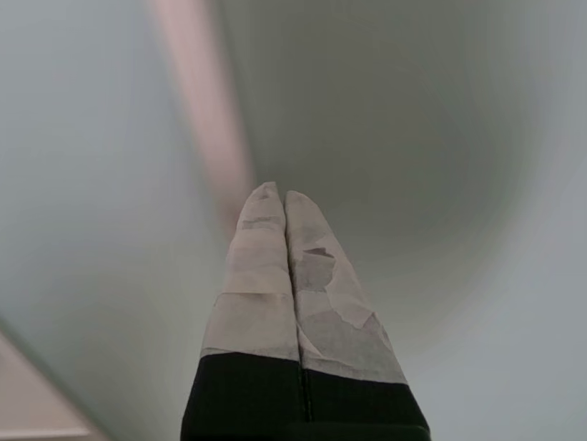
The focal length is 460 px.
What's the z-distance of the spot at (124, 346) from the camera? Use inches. Estimated at 10.2 in.
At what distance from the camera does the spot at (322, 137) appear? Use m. The depth is 0.172 m.
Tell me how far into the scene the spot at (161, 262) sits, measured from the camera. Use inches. Somewhere near 8.4 in.
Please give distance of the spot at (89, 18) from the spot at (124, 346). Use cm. 18.3 cm or so.
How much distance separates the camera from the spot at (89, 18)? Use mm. Approximately 143 mm.
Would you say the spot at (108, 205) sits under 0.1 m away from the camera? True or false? false
